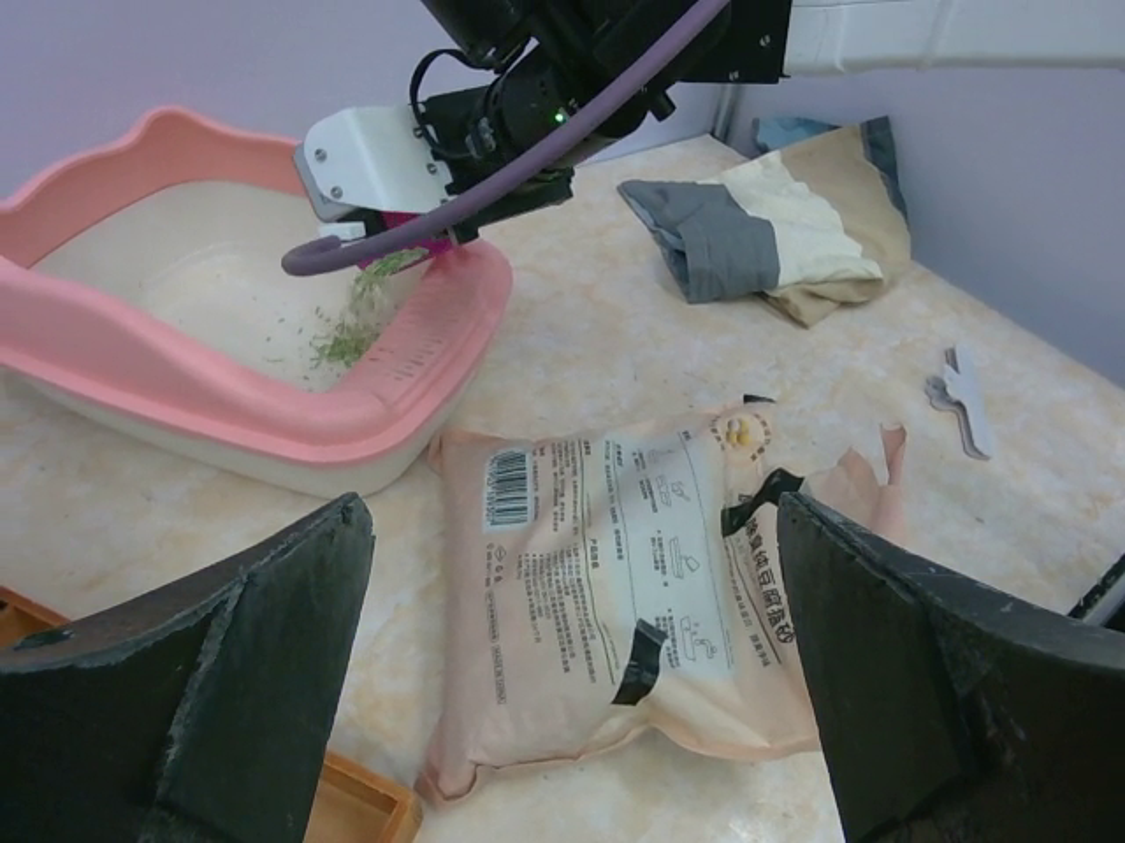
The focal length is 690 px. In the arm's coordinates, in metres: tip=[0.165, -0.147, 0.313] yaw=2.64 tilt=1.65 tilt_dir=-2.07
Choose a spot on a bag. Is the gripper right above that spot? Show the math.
Bag: pixel (616, 610)
Where the gripper would land: below the image
Offset right in the image ≈ 0.043 m
Offset up in the image ≈ 0.105 m
Image right, in the arm's axes = (cos(yaw), sin(yaw)) = (cos(2.64), sin(2.64)) = (-0.877, 0.481)
Image up, in the arm's axes = (-sin(yaw), cos(yaw)) = (-0.481, -0.877)
Move = offset right × image right + offset up × image up = 0.043 × (-0.877, 0.481) + 0.105 × (-0.481, -0.877) = (-0.088, -0.071) m
Goal = tip + move = (0.165, -0.147) + (-0.088, -0.071) = (0.077, -0.218) m
Length of the move = √((-0.088)² + (-0.071)²) = 0.113 m
Lined up (within 0.02 m)? 0.113 ≥ 0.02, so no
